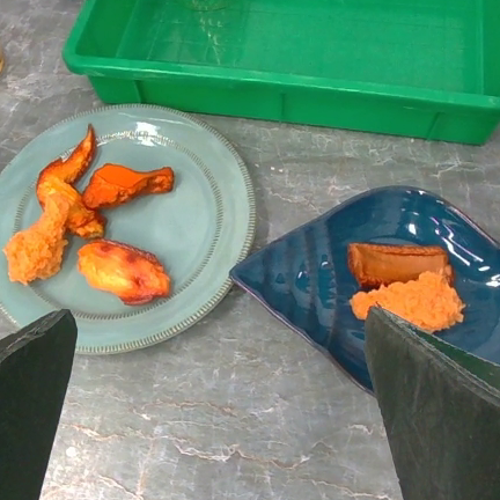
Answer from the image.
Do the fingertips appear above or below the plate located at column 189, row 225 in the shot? Below.
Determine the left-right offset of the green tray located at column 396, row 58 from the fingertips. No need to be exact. 16 centimeters right.
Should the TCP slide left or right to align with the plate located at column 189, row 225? Left.
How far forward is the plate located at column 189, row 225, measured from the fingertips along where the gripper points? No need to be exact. 19 centimeters.
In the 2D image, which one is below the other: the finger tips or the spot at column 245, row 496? The spot at column 245, row 496.
